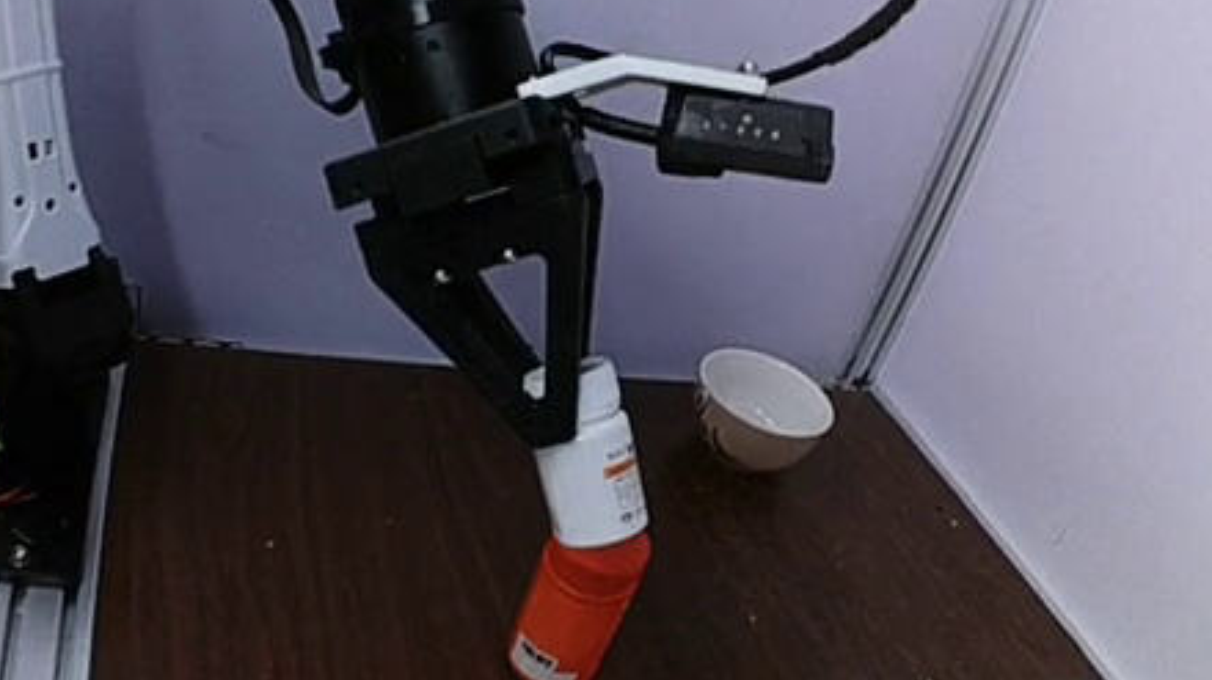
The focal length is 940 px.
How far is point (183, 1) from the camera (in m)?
0.611
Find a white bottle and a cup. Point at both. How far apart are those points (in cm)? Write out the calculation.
White bottle: pixel (593, 485), depth ≈ 29.9 cm
Cup: pixel (745, 430), depth ≈ 69.5 cm
Offset across the image ≈ 13.7 cm
Depth offset = 69.5 - 29.9 = 39.6 cm
Distance = √(offset across the image² + depth offset²) = √(13.7² + 39.6²) = 41.9 cm
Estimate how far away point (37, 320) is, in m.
0.430
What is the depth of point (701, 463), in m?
0.736
